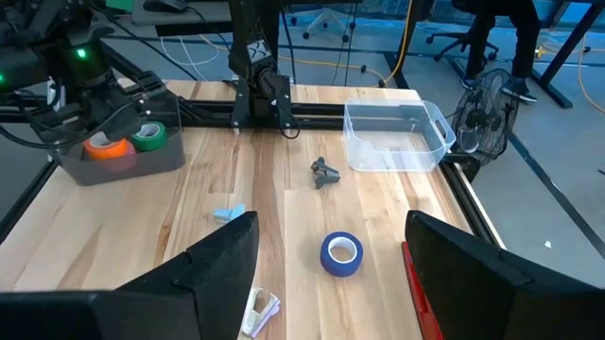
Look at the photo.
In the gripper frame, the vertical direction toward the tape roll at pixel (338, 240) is down.
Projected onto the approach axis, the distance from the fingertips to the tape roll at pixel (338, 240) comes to 11.9 inches.
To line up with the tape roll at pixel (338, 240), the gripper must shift right.
